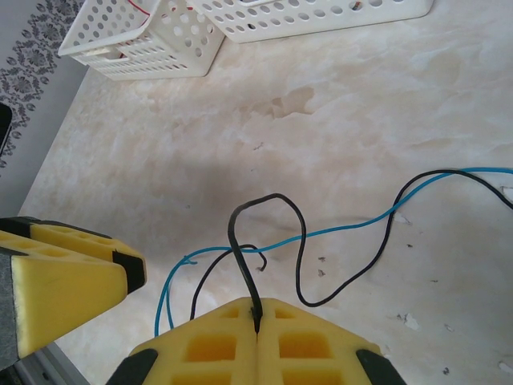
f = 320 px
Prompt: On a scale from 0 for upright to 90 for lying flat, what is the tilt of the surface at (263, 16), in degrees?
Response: 8°

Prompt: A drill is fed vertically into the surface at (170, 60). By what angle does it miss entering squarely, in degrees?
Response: 83°

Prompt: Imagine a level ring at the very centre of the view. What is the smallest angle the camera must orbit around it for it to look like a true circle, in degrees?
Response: 42°

